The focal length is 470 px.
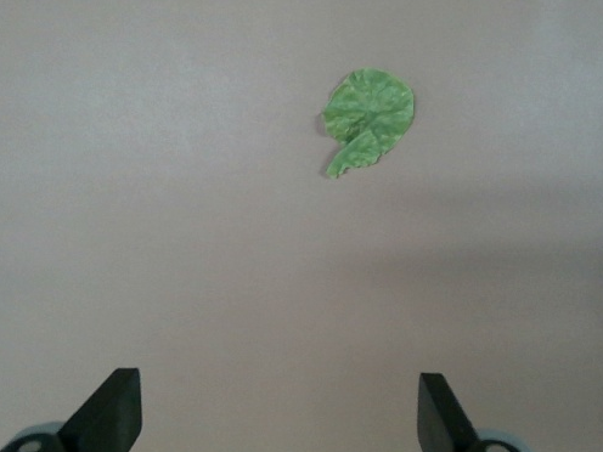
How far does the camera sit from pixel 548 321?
642 mm

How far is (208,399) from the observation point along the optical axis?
2.212 ft

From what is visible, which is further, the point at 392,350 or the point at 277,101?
the point at 392,350

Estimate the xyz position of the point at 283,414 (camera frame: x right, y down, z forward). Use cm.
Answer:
(-2.5, 26.9, 67.5)

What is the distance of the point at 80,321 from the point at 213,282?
196mm

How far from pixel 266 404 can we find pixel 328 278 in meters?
0.203

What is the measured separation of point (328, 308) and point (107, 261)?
308 millimetres

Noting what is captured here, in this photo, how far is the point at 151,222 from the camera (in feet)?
2.085

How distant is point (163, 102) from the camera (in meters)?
0.610

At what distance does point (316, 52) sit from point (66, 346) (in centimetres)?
52.9

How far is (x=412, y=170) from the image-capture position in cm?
61.5

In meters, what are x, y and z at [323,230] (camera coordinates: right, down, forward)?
(0.030, 0.006, 0.631)

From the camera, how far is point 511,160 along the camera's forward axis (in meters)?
0.609

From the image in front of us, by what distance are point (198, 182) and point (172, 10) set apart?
0.722ft

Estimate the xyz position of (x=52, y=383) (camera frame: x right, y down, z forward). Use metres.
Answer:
(-0.354, 0.224, 0.677)

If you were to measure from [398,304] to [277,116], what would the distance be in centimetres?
30.0

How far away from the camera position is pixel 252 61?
598 millimetres

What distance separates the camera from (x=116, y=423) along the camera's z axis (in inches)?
5.31

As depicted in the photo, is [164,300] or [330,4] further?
[164,300]

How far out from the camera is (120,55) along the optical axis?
601 millimetres

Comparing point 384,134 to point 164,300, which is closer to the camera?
point 384,134
